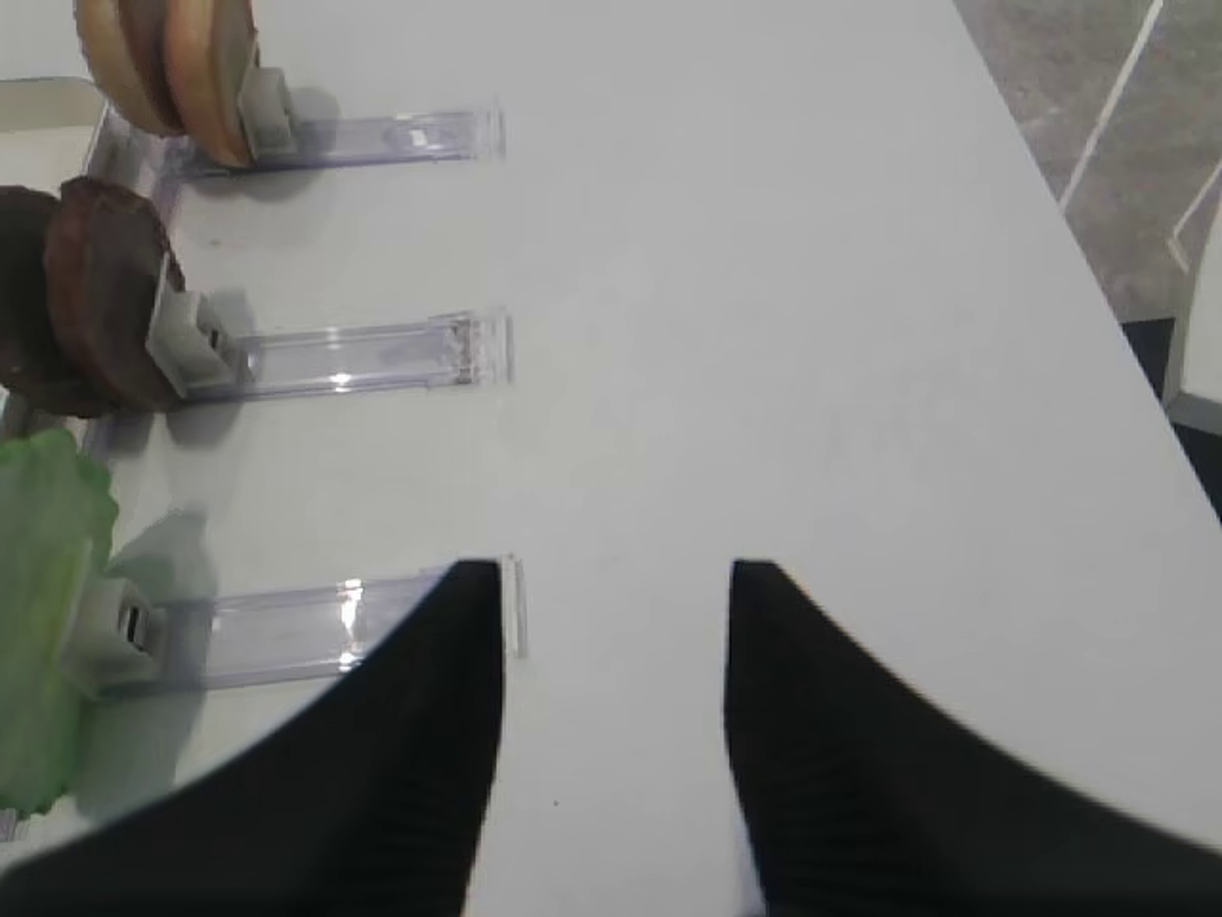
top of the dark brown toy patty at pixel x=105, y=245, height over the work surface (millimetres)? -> 91 mm
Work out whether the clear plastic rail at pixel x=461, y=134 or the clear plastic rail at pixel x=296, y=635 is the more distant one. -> The clear plastic rail at pixel x=461, y=134
